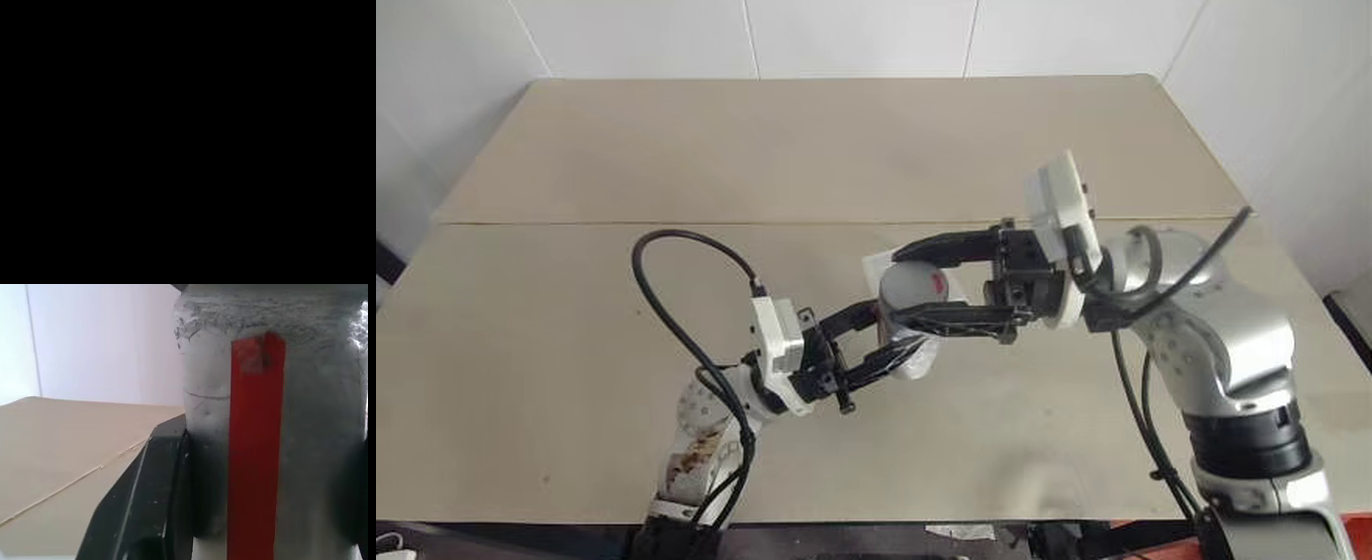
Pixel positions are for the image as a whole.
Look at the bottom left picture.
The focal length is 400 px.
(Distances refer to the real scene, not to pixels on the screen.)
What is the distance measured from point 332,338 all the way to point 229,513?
3.8 cm

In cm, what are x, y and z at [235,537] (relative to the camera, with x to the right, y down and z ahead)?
(1.0, 2.2, 7.8)

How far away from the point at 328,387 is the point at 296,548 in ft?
0.11

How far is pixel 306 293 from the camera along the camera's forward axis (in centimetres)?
6.4

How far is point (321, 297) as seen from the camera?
2.52 inches

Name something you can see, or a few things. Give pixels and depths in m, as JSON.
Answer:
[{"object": "jar", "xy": [271, 491], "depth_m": 0.073}]

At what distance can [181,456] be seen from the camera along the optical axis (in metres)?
0.08

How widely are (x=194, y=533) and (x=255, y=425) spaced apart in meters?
0.03

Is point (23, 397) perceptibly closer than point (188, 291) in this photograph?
No

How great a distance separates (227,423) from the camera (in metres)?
0.07

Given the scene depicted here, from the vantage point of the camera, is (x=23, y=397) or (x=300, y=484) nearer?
(x=300, y=484)

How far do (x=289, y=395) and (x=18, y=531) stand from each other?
0.35m

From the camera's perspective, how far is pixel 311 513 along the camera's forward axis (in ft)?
0.25

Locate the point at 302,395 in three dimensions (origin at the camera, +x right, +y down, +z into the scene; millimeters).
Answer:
(20, -5, 67)

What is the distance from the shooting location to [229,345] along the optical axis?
69 mm

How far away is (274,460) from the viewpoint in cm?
7.2

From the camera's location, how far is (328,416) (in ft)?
0.23
